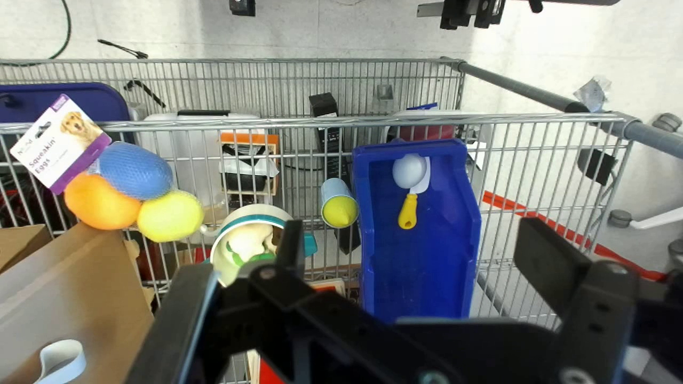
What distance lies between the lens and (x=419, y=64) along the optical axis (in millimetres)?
1158

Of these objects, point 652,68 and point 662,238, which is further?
point 662,238

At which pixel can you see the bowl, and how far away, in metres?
[257, 218], 0.508 metres

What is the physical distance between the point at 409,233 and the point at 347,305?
0.51 meters

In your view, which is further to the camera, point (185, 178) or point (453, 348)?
point (185, 178)

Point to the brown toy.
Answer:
[276,236]

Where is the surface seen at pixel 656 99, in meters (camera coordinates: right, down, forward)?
(1.093, -0.321, 1.355)

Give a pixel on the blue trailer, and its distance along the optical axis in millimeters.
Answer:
(365, 235), 444 millimeters

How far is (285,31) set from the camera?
1118 millimetres

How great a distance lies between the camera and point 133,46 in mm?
1080

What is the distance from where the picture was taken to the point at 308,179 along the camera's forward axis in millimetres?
1293

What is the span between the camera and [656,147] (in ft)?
1.61

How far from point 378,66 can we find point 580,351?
113.3cm

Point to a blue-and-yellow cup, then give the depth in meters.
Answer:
[340, 205], 0.490 meters

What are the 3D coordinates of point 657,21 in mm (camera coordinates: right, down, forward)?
(998, -538, 1236)

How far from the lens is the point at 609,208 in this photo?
63.6 centimetres

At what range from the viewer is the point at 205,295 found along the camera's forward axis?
103 mm

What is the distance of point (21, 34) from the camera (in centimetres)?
102.4

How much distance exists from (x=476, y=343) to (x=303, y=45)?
1158 millimetres

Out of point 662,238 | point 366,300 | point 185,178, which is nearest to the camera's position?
point 366,300

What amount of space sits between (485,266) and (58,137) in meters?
0.69
